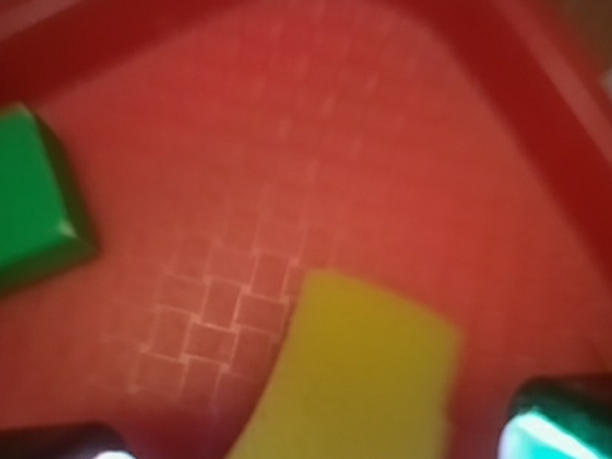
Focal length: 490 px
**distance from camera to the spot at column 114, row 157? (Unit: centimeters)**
10.8 cm or so.

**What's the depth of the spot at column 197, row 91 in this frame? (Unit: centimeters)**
That's 11.2 cm.

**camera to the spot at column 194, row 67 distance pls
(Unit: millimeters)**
Somewhere near 113 mm.

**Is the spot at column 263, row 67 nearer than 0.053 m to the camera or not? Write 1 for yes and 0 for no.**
0

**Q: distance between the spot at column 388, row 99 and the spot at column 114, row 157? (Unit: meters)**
0.062 m or so.

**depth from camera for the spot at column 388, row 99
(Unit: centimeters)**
The spot at column 388, row 99 sits about 11.3 cm away.

